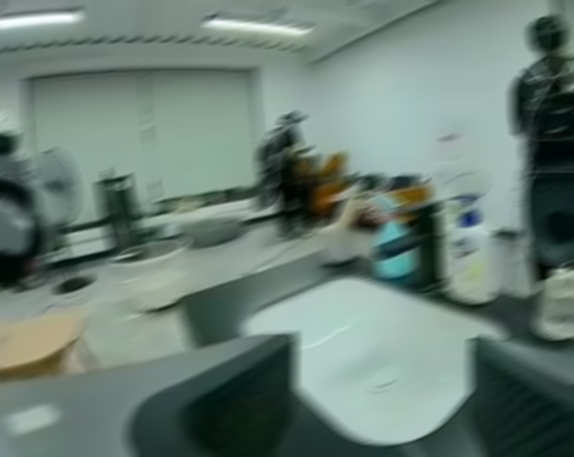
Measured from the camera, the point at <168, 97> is 4.55 m away.
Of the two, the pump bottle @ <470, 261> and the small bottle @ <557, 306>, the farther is the pump bottle.
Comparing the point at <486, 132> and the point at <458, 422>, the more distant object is the point at <486, 132>.
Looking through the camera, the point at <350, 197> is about 0.79 m away.
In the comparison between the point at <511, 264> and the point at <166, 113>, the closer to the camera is the point at <511, 264>.
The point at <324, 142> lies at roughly 5.30 m from the camera.
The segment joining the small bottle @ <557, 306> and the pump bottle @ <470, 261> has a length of 0.17 m.
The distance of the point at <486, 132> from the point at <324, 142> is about 3.18 m.
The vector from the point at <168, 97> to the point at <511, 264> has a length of 5.10 m.
